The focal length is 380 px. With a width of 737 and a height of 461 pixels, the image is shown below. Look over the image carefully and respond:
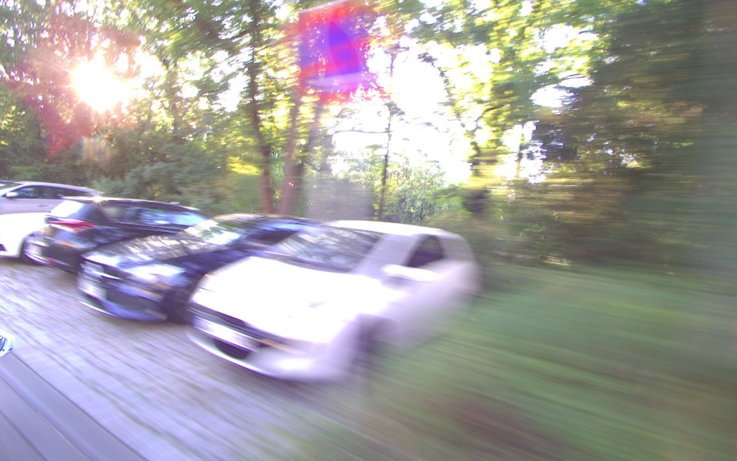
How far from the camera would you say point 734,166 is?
2477 mm

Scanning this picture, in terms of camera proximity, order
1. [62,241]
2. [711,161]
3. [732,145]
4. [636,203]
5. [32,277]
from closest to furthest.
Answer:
[711,161] < [732,145] < [636,203] < [62,241] < [32,277]

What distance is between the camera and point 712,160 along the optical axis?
2.32 metres

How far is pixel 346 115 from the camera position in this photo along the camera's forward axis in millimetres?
2137

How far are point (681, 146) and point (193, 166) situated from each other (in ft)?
56.4

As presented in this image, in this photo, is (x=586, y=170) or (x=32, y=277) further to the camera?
(x=32, y=277)

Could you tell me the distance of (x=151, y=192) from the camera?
59.6 ft

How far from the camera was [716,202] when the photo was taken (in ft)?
7.97

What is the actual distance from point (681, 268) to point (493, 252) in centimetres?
302

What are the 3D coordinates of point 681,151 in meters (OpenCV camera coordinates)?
(1.94, -0.53, 2.36)

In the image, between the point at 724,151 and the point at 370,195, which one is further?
the point at 370,195

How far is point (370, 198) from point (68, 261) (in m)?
5.84

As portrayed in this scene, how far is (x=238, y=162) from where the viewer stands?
19.1 m

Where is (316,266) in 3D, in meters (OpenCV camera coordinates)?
(-0.53, 0.25, 3.73)

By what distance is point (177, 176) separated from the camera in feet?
53.2

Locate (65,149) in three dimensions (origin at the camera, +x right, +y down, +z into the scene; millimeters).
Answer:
(-17101, -4902, 21217)

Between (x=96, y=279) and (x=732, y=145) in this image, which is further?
(x=96, y=279)

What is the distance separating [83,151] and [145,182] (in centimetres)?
453

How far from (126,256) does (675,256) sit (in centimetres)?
724

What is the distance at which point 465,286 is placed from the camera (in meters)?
5.41

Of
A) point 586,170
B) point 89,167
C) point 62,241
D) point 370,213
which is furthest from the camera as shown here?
point 89,167

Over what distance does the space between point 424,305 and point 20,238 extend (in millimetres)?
7808

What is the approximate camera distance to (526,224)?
282 inches
